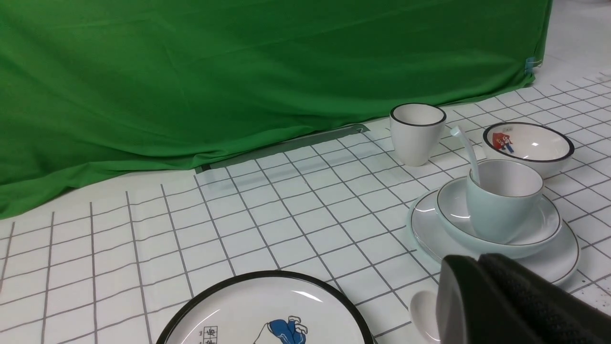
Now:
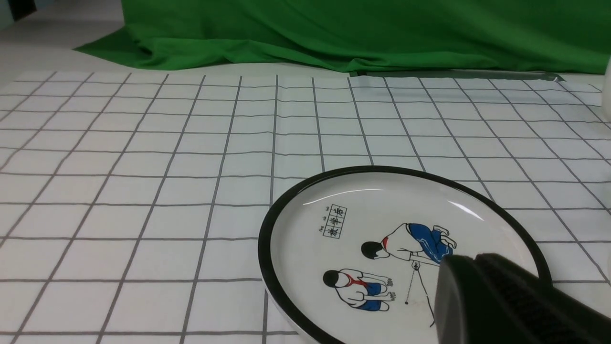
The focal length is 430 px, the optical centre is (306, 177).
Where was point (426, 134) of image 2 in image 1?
[271, 219]
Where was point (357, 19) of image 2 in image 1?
[188, 121]
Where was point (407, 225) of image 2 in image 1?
[269, 324]
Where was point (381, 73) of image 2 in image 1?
[223, 163]
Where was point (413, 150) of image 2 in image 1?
[263, 240]
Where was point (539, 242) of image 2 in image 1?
[365, 302]
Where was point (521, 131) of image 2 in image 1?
[341, 194]
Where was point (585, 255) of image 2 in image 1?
[399, 300]
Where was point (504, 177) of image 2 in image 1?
[335, 246]
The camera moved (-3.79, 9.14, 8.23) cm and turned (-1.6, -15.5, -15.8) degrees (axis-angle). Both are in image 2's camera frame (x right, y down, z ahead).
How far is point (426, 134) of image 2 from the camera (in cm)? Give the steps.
Match in image 1: (271, 219)
Lens distortion: small
Without the rotation = (271, 219) rotated by (1.6, 15.5, 15.8) degrees = (378, 212)
Parallax in y = 212 - 134 = 78 px
Pixels from centre = 212 - 177 = 35 px
Depth = (focal length * move down - pixels from centre * move ahead) / parallax = (430 * 9.14 - 35 * 8.23) / 78 = (3930.2 - 288.05) / 78 = 3642.15 / 78 = 46.7 cm
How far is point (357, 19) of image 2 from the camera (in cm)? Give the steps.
Match in image 1: (188, 121)
Lens distortion: small
Without the rotation = (188, 121) rotated by (1.6, 15.5, 15.8) degrees = (326, 97)
Parallax in y = 97 - 19 = 78 px
Pixels from centre = 97 - 177 = -80 px
Depth = (focal length * move down - pixels from centre * move ahead) / parallax = (430 * 9.14 - (-80) * 8.23) / 78 = (3930.2 - (-658.4)) / 78 = 4588.6 / 78 = 58.8 cm
